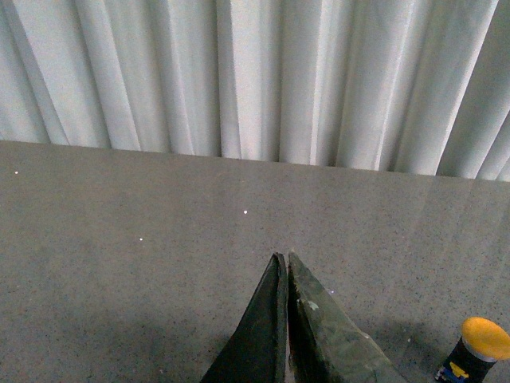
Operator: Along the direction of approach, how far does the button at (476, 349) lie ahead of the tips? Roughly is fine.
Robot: Around 77 millimetres
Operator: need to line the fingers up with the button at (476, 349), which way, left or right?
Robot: Right
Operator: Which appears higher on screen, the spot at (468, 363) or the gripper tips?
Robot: The gripper tips
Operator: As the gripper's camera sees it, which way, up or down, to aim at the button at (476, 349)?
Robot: Down
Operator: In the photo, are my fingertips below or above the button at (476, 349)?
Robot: Above
